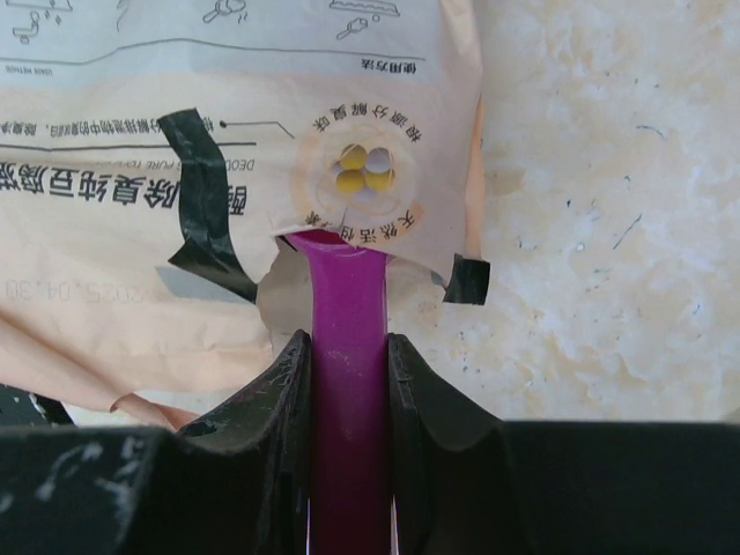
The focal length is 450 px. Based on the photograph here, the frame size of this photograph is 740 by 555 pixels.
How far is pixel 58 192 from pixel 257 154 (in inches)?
3.10

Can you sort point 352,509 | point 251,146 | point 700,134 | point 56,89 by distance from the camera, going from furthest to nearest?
point 700,134 → point 56,89 → point 251,146 → point 352,509

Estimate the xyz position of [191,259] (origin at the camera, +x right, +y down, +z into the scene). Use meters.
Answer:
(-0.062, -0.008, 0.158)

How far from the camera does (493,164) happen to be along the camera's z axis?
242 millimetres

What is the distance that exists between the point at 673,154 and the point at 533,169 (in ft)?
0.260

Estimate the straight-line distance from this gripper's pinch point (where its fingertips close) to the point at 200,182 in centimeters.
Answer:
7.6

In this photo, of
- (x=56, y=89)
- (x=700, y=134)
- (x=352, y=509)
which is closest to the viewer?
(x=352, y=509)

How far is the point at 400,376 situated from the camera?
0.106 meters

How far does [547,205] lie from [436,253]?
0.415 feet

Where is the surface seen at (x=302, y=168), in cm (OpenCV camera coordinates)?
(-2.2, -3.7, 14.7)

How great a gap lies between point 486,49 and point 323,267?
16.5 centimetres

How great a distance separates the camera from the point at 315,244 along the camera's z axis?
5.60 inches

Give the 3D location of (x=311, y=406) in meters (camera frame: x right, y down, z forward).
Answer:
(-0.015, 0.033, 0.120)

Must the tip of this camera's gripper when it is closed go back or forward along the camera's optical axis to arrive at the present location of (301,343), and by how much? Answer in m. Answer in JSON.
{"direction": "back", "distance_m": 0.019}

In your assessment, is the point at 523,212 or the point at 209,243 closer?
the point at 209,243

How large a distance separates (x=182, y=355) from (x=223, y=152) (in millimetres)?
84

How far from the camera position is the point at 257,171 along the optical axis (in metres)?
0.149

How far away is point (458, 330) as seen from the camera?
10.14 inches

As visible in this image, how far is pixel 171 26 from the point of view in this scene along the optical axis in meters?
0.155

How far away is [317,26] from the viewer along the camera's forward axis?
0.153 metres

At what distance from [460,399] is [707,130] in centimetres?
25.0

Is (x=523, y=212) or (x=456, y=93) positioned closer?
(x=456, y=93)

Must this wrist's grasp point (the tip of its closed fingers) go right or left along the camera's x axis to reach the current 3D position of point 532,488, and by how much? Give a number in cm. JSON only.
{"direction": "right", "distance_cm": 1.7}

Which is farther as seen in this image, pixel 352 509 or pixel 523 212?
pixel 523 212

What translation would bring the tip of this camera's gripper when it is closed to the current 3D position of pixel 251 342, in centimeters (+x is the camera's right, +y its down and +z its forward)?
(-4.3, 0.4, 2.8)

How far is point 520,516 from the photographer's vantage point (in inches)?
1.51

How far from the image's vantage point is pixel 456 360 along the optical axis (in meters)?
0.261
